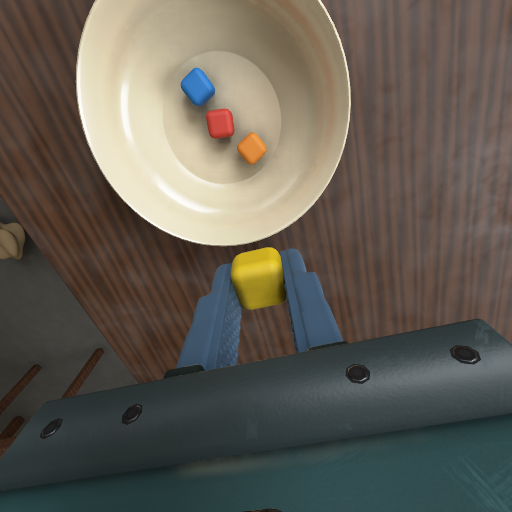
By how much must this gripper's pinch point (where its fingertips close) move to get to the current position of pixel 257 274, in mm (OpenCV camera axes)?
(-2, 0, -27)

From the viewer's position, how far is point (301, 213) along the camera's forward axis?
0.275 meters

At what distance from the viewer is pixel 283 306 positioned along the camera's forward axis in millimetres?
400

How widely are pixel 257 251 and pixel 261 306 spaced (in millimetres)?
28

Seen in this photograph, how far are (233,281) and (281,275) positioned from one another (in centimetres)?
2.3

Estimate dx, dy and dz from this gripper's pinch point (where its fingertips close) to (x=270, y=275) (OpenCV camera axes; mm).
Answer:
(4, 0, -27)

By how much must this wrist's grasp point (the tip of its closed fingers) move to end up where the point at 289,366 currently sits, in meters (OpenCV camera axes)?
(0.005, 0.016, -0.092)

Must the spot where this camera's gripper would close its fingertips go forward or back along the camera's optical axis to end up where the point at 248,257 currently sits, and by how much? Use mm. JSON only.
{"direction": "back", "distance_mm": 18}

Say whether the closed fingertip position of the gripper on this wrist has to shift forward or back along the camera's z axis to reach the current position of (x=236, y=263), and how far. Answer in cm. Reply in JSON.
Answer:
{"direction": "back", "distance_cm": 1.9}

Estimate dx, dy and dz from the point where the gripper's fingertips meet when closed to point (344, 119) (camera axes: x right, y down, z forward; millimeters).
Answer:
(77, -131, 87)

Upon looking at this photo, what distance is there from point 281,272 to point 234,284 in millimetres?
24

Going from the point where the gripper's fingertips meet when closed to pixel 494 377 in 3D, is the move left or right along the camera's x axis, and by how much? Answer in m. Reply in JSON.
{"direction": "right", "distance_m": 0.039}

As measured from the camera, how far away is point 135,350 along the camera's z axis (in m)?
0.439

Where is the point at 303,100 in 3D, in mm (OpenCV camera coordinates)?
(48, -156, 269)

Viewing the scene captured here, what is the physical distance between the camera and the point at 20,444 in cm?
6.1

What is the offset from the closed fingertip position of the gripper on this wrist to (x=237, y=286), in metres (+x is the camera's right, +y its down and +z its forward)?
(-0.012, 0.006, -0.023)

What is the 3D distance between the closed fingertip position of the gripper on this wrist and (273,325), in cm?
28.3

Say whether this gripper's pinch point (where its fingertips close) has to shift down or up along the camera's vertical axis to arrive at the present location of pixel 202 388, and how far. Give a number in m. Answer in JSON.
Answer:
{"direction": "down", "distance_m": 0.022}

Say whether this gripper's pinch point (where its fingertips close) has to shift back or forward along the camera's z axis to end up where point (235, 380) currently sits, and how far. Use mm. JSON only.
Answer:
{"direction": "back", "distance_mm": 91}

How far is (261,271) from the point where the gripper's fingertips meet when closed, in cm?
2.7
